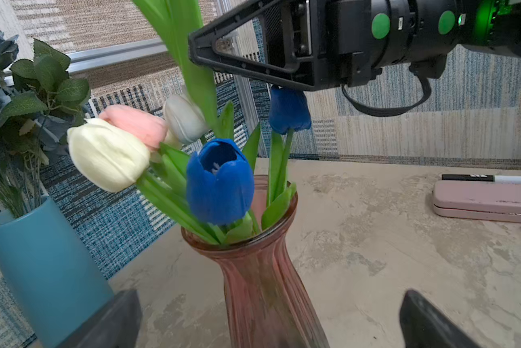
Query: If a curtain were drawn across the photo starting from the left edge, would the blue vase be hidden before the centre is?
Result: yes
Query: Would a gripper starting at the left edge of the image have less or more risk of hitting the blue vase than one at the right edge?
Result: more
